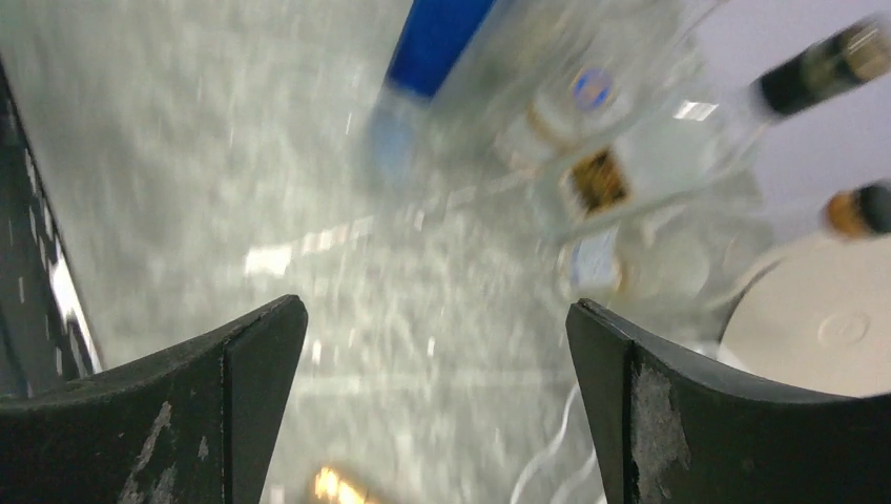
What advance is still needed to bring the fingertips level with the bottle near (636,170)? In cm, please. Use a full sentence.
The axial distance from the jaws to the bottle near (636,170) is 16.7 centimetres.
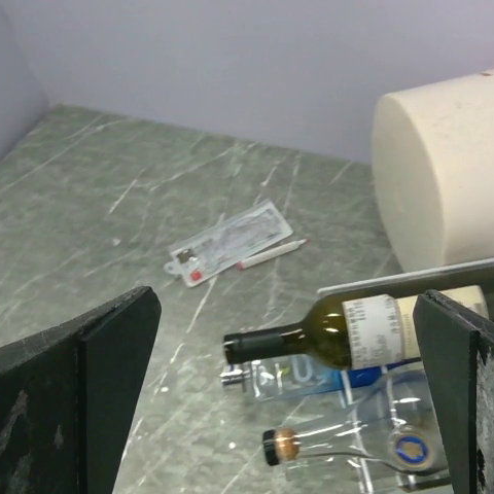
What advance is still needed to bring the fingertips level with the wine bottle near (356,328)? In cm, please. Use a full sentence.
The axial distance from the jaws to the wine bottle near (356,328) is 11.6 centimetres.
